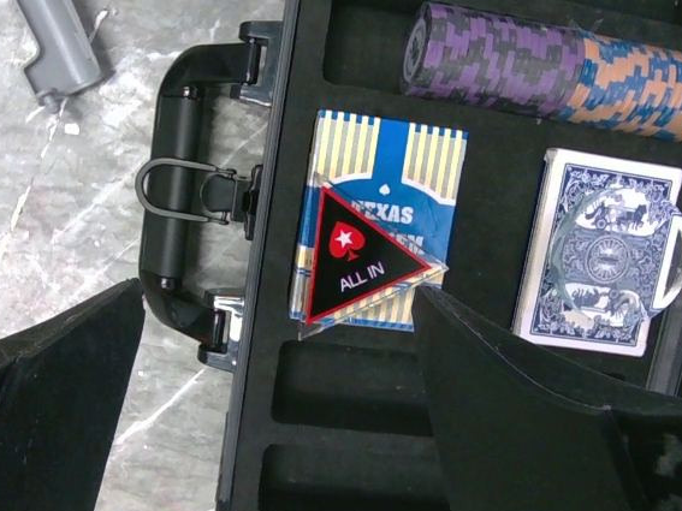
- You're trying to reach the case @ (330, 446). Move left or right?
- Right
